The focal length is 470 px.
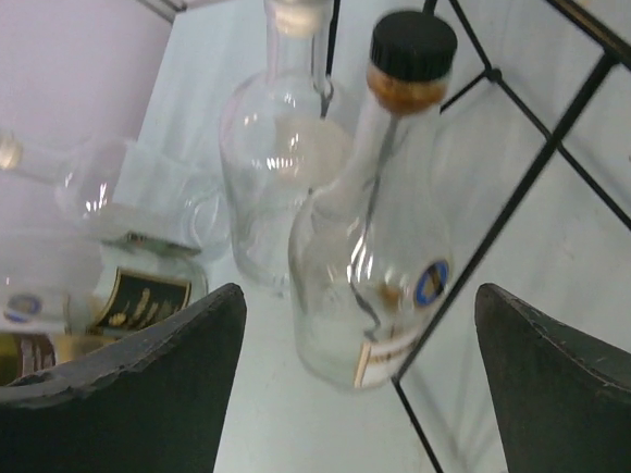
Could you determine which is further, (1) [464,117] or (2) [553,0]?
(1) [464,117]

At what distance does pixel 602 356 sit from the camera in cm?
8.2

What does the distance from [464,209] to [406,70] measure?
0.226 metres

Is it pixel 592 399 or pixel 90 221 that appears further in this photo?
pixel 90 221

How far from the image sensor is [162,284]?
0.462 m

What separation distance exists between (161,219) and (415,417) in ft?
0.895

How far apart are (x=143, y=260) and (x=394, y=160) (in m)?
0.336

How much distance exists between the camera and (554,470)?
84 mm

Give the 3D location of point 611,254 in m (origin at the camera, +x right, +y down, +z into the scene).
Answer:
(0.191, 0.012, 0.284)

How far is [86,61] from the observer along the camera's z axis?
661mm

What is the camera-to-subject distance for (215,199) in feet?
1.586

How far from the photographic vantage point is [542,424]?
0.293 feet

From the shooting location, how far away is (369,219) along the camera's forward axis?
213 mm

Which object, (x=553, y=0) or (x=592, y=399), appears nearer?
(x=592, y=399)

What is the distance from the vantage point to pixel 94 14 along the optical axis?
660 mm

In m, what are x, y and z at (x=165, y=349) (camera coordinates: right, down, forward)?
(-0.030, 0.023, 0.096)

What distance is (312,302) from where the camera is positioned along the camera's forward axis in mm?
272

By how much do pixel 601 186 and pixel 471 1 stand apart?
0.207 meters

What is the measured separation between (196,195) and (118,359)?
38.2 centimetres

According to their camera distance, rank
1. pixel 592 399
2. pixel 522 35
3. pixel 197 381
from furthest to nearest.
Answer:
pixel 522 35, pixel 197 381, pixel 592 399

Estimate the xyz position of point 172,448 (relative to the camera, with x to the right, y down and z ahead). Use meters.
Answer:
(-0.029, 0.043, 0.098)

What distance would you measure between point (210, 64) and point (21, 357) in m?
0.408

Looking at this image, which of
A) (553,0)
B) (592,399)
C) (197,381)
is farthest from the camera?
(553,0)
